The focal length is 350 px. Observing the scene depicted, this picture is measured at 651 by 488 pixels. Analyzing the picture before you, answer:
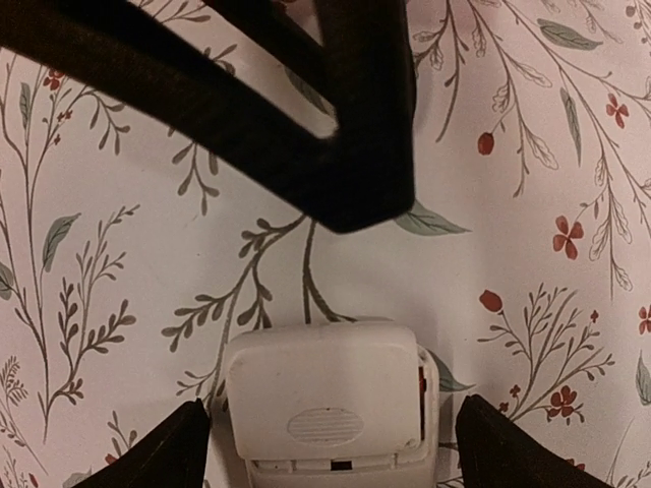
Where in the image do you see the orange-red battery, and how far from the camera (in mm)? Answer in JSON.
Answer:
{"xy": [421, 391], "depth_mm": 81}

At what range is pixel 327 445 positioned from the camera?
0.257ft

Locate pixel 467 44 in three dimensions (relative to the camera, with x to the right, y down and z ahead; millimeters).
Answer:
(50, -70, 103)

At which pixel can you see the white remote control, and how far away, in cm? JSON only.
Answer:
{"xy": [432, 447], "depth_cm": 7.9}

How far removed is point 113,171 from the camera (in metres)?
0.10

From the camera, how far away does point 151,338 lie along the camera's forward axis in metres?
0.10

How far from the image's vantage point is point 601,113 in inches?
3.89

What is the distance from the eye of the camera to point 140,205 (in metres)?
0.10

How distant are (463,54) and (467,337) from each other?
0.09 meters

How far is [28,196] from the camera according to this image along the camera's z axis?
107mm

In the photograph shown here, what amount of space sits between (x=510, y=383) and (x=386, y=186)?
0.279 ft

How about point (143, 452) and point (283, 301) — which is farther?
point (283, 301)

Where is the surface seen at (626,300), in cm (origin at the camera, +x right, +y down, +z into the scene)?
(11.0, 2.2, 9.4)

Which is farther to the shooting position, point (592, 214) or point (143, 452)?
point (592, 214)

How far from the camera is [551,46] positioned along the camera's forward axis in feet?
0.33

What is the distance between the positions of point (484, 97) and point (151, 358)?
141 mm

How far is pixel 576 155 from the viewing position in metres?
0.10

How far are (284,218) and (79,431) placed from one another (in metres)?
0.12
